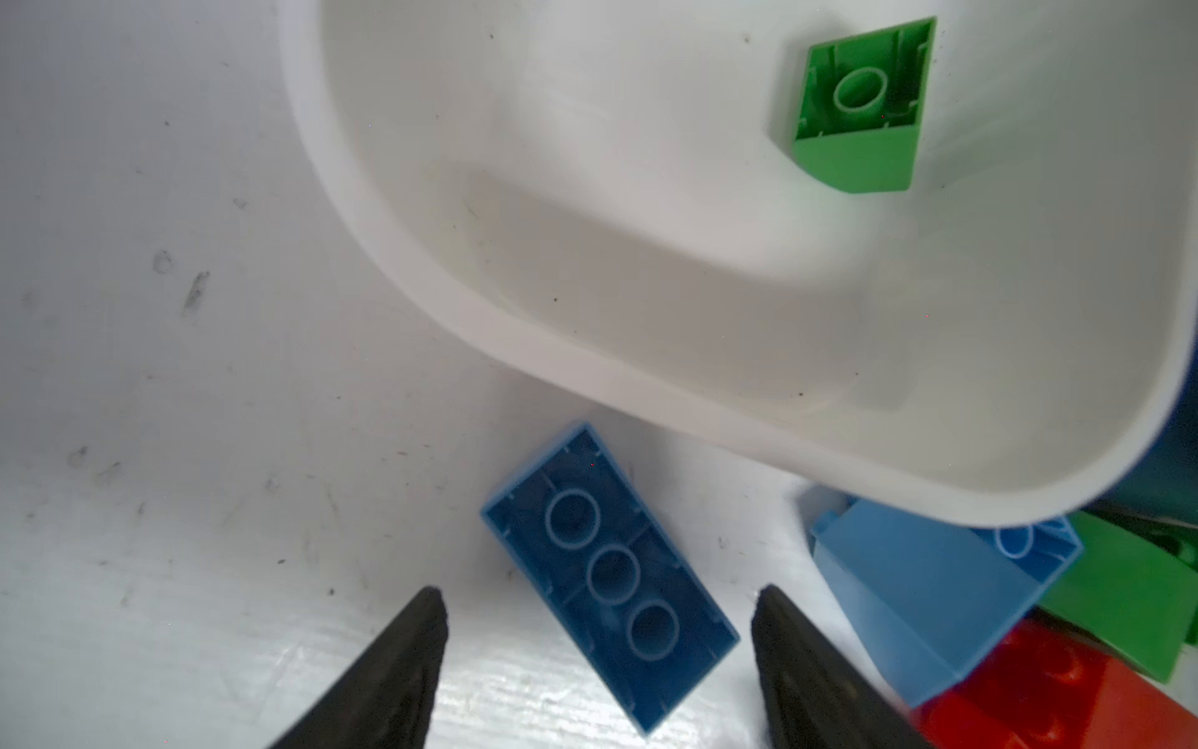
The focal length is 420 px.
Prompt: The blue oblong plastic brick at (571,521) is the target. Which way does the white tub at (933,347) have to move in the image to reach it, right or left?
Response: left

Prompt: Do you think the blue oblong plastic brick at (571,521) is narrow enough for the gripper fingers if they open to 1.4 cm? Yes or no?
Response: no

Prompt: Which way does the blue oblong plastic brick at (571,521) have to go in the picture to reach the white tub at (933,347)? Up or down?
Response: up

